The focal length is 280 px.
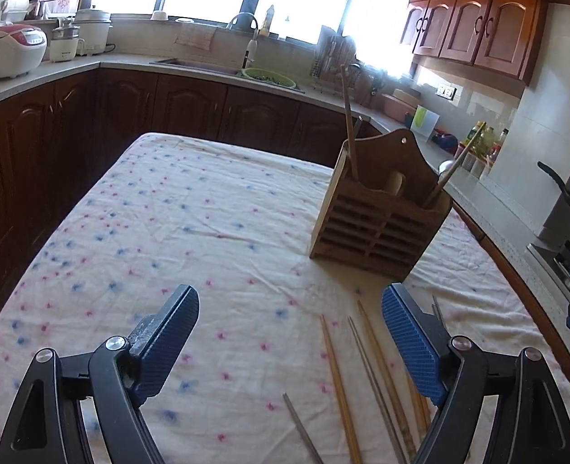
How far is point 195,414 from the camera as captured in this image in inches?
6.63

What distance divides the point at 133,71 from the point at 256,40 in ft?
2.67

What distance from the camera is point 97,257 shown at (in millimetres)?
249

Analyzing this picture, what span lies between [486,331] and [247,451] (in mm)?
363

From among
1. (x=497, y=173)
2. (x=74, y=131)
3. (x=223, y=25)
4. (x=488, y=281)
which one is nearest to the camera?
(x=488, y=281)

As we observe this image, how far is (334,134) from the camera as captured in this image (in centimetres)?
133.0

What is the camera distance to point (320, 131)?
51.92 inches

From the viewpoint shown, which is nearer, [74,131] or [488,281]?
[488,281]

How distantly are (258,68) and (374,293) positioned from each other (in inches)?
64.67

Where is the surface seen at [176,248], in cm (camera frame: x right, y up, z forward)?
(-12.3, -2.0, 30.0)

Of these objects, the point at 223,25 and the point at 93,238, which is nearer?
the point at 93,238

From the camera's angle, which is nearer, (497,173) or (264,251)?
(264,251)

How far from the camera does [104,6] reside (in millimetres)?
1234

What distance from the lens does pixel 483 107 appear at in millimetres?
1099

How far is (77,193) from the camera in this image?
117.2 centimetres

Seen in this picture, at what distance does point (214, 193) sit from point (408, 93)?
188.6cm

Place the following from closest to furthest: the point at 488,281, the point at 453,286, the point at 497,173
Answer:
the point at 453,286 < the point at 488,281 < the point at 497,173

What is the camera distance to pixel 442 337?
0.08m

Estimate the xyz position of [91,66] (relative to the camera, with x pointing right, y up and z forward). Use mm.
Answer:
(-937, 769, 918)

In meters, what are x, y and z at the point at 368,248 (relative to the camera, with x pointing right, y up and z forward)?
(0.106, -0.022, 0.343)

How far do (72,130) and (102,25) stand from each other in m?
0.77

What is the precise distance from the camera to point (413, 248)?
334mm

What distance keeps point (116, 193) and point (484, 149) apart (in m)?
1.42
